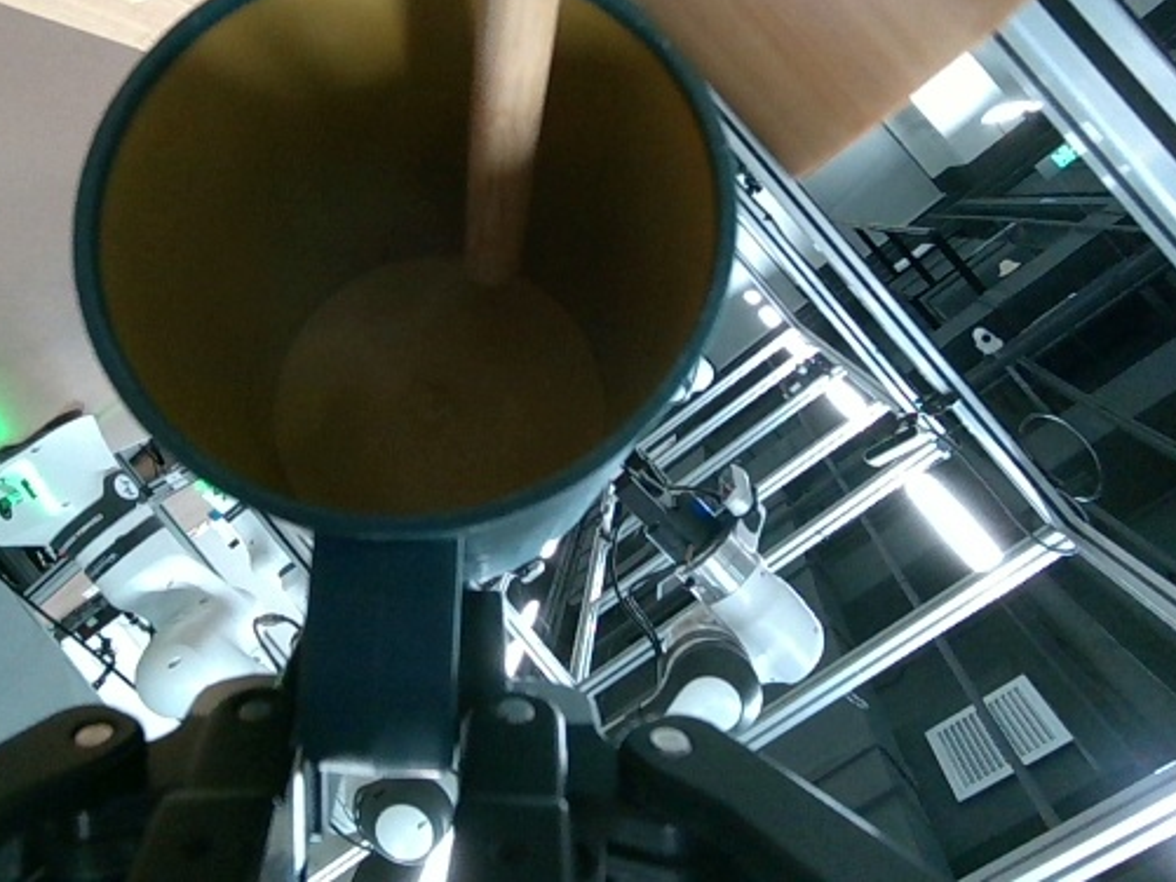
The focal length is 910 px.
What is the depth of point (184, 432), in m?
0.117
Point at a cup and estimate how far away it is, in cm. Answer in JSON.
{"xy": [414, 224], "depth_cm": 18.5}
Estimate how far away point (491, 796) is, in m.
0.093
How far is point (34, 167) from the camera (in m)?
0.594
